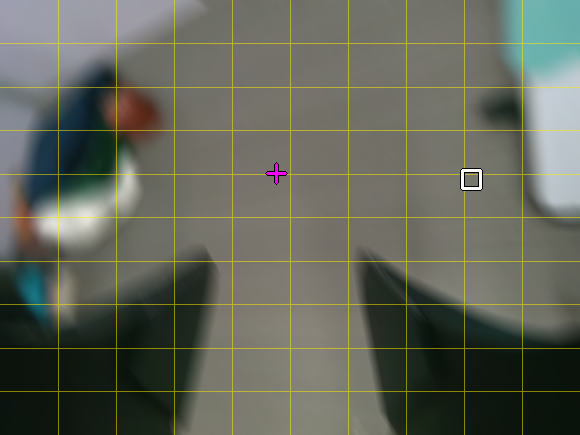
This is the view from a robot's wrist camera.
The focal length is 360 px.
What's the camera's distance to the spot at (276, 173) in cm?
45.4 cm
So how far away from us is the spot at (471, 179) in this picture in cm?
33.8 cm
